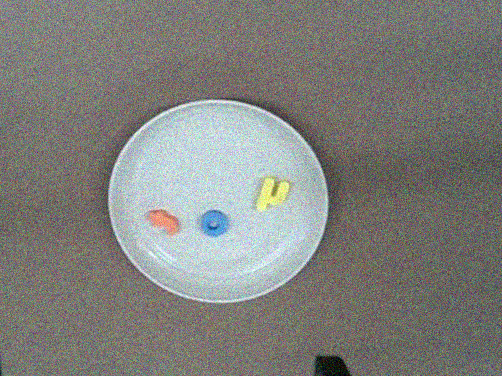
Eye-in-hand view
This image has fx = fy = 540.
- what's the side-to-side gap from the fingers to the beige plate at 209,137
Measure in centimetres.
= right by 2.4
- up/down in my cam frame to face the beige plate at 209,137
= up
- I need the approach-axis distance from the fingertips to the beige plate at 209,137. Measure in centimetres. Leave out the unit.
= 33.0
